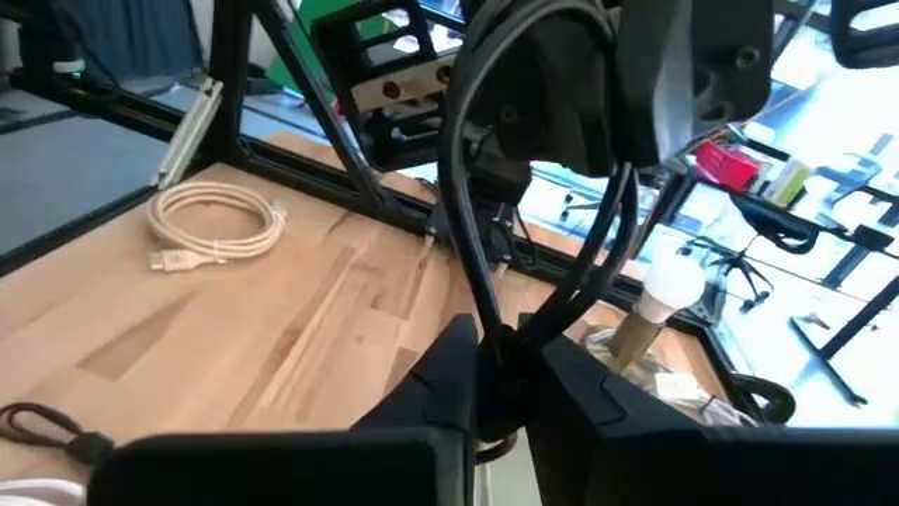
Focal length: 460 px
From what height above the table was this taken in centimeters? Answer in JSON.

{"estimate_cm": 31.5}

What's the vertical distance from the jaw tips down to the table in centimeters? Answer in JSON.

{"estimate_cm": 24.9}

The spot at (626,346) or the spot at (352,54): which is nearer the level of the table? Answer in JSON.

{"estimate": "spot at (626,346)"}

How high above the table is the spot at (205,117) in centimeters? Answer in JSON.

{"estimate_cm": 6.6}

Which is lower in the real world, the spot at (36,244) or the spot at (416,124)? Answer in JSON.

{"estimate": "spot at (36,244)"}

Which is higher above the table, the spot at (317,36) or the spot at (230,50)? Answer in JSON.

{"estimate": "spot at (317,36)"}

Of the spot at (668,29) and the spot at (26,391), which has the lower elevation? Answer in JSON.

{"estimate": "spot at (26,391)"}

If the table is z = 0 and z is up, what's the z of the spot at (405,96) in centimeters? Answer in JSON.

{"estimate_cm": 27.6}

